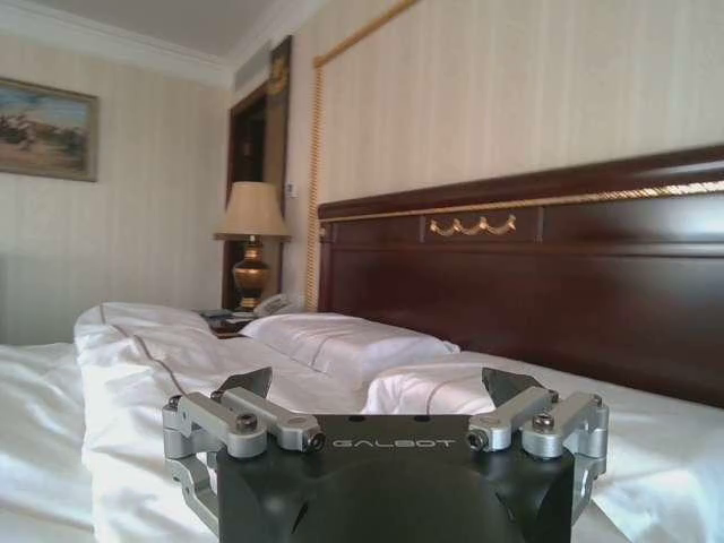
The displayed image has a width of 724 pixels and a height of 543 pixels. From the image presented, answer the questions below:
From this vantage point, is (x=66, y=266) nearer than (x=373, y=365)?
No

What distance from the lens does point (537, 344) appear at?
1.211 metres

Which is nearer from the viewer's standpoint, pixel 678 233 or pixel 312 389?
pixel 678 233

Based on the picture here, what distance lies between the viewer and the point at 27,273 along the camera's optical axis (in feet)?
9.611

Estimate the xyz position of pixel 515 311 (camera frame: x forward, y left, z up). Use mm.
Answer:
(1269, -455, -107)

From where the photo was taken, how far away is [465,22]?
1498mm

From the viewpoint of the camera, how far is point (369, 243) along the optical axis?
6.094 feet

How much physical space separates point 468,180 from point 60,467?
4.277 ft

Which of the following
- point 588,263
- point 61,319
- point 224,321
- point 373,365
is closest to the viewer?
point 588,263

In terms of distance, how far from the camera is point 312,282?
2332 mm

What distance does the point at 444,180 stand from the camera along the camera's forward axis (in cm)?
156.4

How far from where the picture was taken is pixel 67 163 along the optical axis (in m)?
3.012

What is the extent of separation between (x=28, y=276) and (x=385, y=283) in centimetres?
258.1

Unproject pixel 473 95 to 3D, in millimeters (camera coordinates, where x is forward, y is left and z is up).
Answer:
(1462, -387, 593)

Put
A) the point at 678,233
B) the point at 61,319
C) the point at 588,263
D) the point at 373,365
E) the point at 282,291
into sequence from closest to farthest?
1. the point at 678,233
2. the point at 588,263
3. the point at 373,365
4. the point at 282,291
5. the point at 61,319

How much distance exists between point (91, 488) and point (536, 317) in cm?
107.1

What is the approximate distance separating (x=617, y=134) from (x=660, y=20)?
253mm

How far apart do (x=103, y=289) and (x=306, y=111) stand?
198.2 cm

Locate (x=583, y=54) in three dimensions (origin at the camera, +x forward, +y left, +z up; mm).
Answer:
(1153, -595, 578)

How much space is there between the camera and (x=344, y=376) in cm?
126.8

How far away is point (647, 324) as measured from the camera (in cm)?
98.6

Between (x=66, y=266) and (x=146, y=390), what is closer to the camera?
(x=146, y=390)

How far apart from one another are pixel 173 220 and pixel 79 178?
2.210ft
